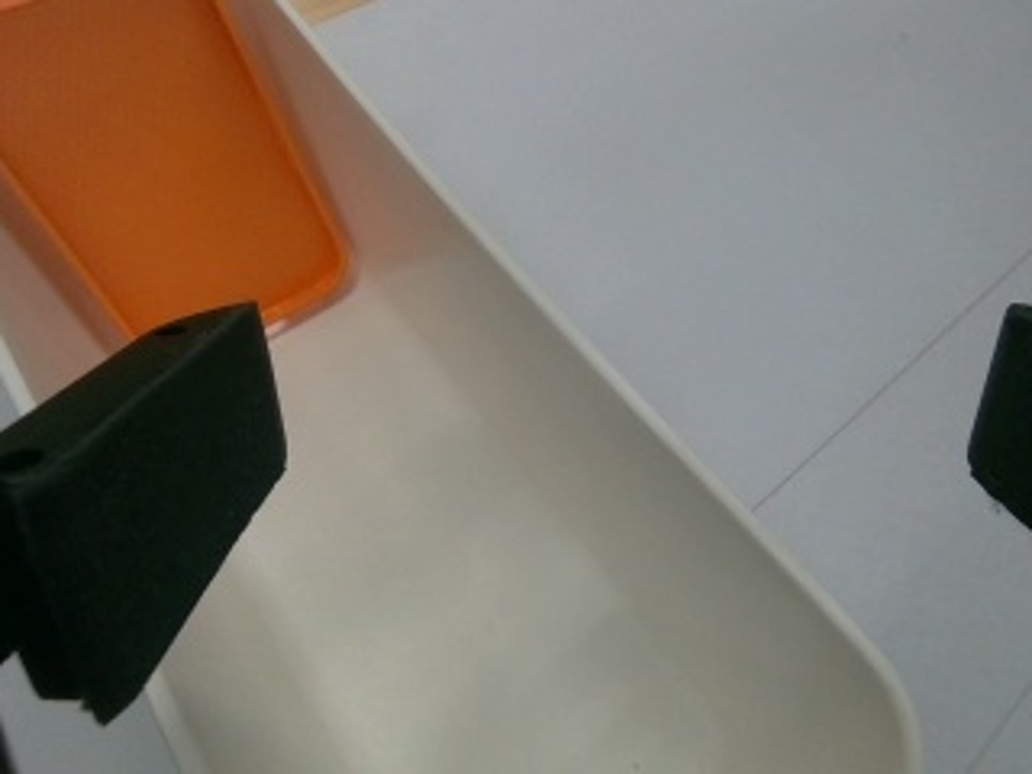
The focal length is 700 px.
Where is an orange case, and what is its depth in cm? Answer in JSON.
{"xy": [104, 95], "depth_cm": 19.6}
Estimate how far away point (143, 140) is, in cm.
20.5
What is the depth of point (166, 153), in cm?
20.9
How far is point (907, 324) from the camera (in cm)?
27.4
